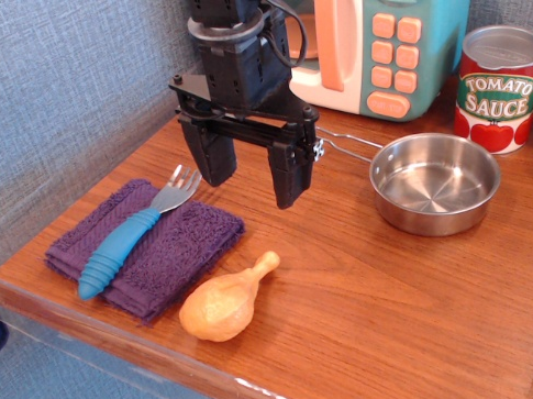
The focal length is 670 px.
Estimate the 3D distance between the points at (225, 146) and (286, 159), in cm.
6.9
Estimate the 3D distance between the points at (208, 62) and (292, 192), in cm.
8.7
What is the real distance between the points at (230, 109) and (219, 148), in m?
0.053
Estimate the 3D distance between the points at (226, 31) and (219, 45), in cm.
0.8
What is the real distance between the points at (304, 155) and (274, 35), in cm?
6.8
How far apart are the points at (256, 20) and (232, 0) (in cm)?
2.0
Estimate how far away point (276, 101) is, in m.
0.377
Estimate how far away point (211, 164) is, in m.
0.422
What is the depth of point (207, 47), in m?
0.357
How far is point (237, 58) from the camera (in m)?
0.351
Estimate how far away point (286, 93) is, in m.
0.383
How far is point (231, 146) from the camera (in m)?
0.435
